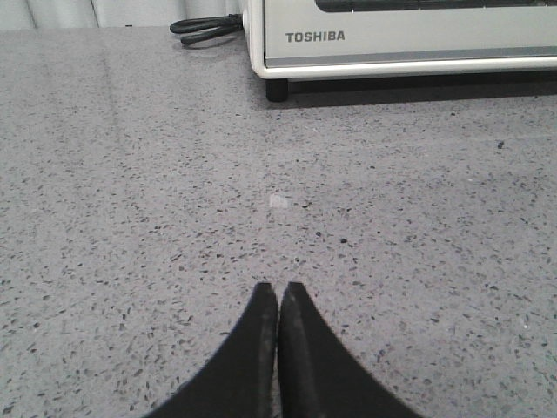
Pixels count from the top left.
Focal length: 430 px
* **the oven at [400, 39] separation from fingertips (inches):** 9.9
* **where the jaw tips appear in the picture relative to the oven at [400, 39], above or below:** below
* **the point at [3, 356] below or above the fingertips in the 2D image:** below
